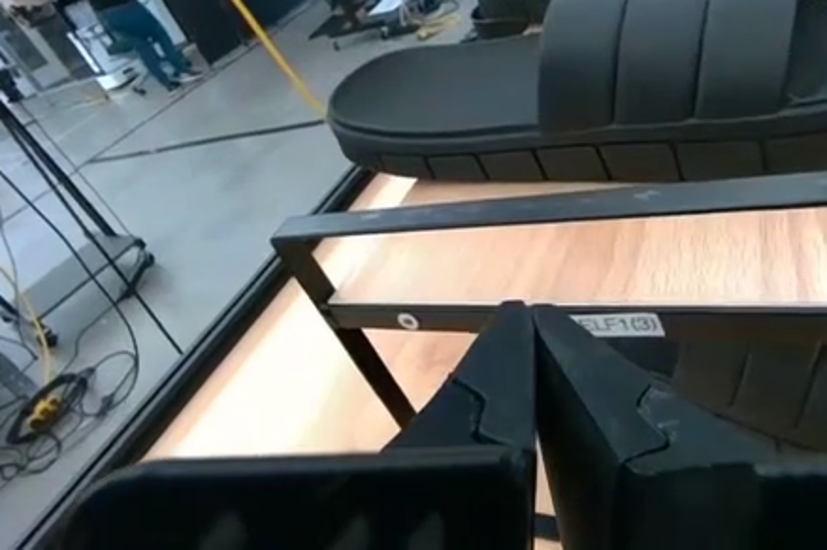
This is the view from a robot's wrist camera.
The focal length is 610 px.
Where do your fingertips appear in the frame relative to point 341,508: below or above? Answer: Above.
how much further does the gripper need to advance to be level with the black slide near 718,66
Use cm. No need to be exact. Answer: 8 centimeters.
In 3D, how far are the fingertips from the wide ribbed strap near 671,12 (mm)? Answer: 119 millimeters.
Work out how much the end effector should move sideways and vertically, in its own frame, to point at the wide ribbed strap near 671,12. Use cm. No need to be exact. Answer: Right: 5 centimeters / up: 5 centimeters.
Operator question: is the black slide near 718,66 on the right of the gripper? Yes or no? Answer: Yes.
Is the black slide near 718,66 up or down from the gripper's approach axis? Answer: Up.
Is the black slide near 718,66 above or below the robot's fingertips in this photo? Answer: Above.
